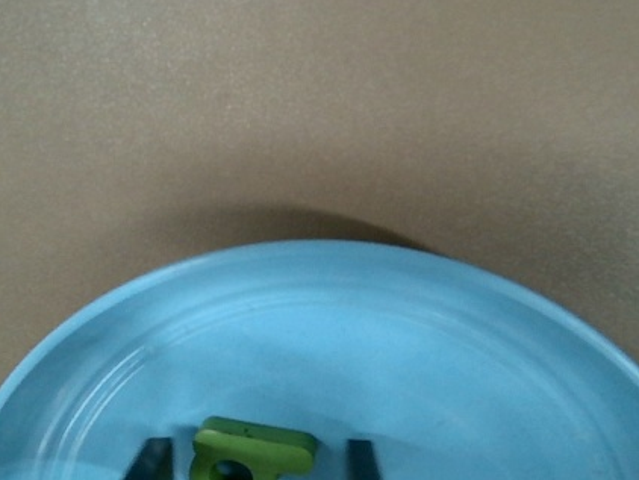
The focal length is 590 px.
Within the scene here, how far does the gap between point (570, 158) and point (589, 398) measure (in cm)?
5.9

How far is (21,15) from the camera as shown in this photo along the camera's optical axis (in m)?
0.146

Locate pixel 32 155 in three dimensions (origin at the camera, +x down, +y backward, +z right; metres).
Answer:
(-0.022, -0.152, -0.076)

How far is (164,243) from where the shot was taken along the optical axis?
0.155 meters

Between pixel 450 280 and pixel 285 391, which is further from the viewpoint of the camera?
pixel 285 391

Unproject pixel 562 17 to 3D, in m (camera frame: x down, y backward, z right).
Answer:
(-0.053, -0.144, 0.058)

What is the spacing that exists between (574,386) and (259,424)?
3.18 inches

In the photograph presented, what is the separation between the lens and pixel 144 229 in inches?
6.10

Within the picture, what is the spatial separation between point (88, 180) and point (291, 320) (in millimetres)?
65

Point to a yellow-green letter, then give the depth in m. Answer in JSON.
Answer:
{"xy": [247, 464], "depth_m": 0.152}

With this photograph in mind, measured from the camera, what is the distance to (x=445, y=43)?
145 millimetres

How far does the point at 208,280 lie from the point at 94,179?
1.74 inches

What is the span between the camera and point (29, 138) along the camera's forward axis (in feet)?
0.497

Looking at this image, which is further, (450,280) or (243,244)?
(243,244)

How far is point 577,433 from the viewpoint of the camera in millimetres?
150

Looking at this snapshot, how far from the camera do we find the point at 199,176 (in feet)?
0.499

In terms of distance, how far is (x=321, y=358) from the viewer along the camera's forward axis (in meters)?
0.153
